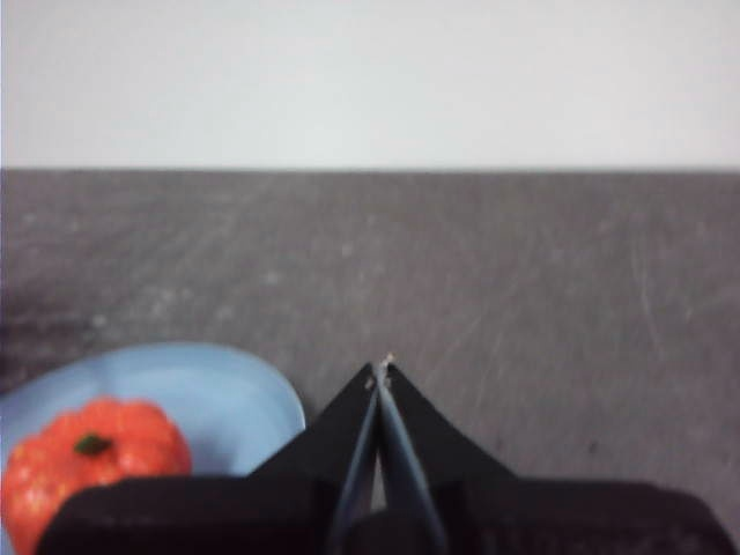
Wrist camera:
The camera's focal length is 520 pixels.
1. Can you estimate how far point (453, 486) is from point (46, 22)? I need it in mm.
899 mm.
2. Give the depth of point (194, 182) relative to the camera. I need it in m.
0.747 m.
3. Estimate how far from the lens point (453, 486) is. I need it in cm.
6.5 cm.
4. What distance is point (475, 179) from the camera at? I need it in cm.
72.3 cm.
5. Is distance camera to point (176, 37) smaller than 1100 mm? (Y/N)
Y.
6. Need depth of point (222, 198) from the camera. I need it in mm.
684 mm.
